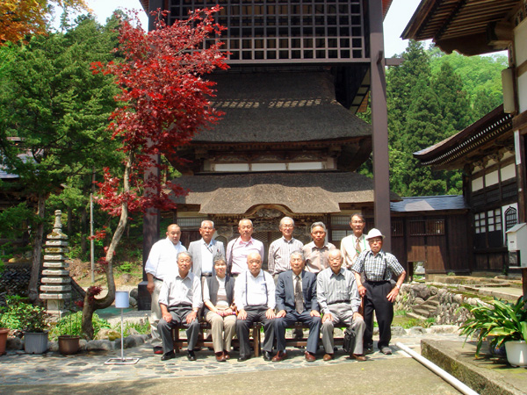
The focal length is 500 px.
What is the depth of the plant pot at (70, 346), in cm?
704.3
